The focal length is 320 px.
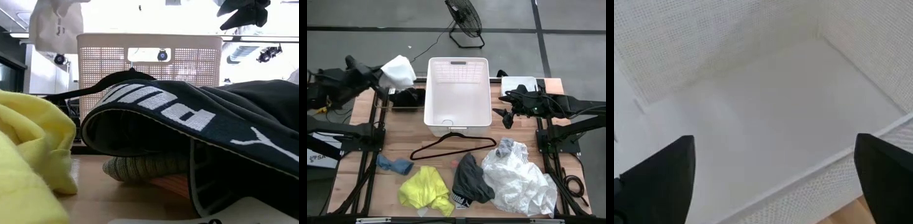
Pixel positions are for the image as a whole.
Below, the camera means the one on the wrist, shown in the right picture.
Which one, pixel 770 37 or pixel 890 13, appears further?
pixel 770 37

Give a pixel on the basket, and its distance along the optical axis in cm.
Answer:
(754,102), 47.6 cm

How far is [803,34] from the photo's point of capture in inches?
21.13

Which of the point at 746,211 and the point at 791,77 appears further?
the point at 791,77

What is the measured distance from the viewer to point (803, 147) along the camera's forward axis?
1.415 ft

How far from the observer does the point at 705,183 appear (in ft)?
1.317

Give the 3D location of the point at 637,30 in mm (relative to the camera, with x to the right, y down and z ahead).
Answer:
(-156, -100, 378)

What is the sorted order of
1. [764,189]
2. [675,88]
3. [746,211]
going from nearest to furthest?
[746,211] < [764,189] < [675,88]

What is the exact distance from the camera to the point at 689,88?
489 millimetres

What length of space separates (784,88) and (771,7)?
4.90 inches

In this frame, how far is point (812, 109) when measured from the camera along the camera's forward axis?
467mm

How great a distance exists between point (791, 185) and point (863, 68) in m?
0.368

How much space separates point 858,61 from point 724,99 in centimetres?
22.0

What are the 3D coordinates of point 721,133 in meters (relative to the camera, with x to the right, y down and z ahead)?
(-0.059, 0.030, 0.444)

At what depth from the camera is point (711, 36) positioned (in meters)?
0.445

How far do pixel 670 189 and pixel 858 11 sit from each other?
44.4cm

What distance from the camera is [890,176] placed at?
86 millimetres

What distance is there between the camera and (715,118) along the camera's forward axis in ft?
1.508
